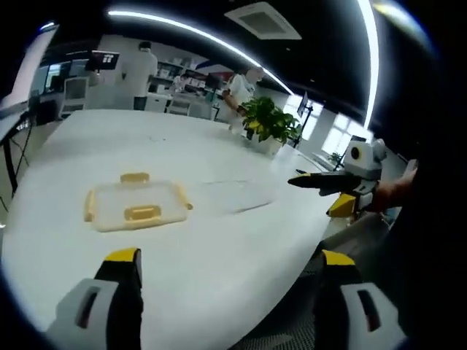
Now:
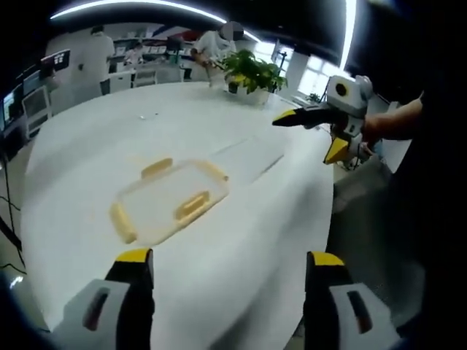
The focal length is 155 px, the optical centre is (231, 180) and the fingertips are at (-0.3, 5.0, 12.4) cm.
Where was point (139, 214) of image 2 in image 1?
[104, 206]
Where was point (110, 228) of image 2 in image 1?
[80, 205]
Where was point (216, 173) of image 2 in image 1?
[182, 198]
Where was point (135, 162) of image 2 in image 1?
[124, 170]
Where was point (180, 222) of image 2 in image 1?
[127, 223]
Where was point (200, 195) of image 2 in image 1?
[151, 207]
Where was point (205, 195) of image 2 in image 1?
[156, 209]
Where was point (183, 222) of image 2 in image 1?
[130, 224]
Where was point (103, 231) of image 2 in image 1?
[74, 205]
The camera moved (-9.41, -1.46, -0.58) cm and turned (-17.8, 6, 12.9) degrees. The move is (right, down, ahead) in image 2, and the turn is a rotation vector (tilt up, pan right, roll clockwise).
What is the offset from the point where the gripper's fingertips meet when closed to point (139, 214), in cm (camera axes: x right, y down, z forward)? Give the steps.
Match in image 1: (104, 206)
Lens distortion: too large to triangulate
Estimated depth ~ 19.0 cm
Right of the camera ~ -13.2 cm
Down from the camera ~ 4.9 cm
Offset = (right, down, depth) - fingertips = (-13.2, 4.9, 19.0) - (-0.3, 5.0, 12.4) = (-12.9, -0.1, 6.6) cm
Between the fingers? no
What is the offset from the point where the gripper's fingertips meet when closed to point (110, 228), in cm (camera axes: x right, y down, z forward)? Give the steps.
Match in image 1: (80, 205)
Lens distortion: too large to triangulate
Estimated depth ~ 15.9 cm
Right of the camera ~ -17.0 cm
Down from the camera ~ 6.7 cm
Offset = (right, down, depth) - fingertips = (-17.0, 6.7, 15.9) - (-0.3, 5.0, 12.4) = (-16.7, 1.7, 3.5) cm
Between the fingers? no
